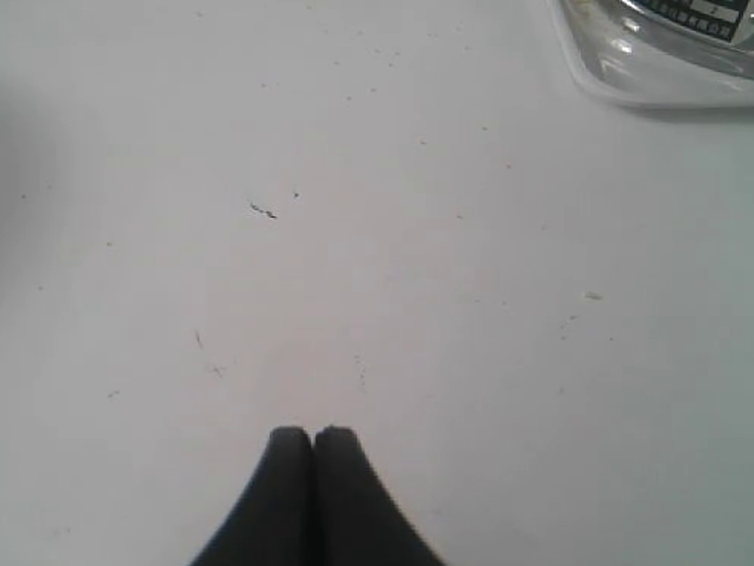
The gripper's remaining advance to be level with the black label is 270 millimetres.
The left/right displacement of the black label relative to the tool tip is 178 millimetres right.
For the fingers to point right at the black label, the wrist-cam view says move up.
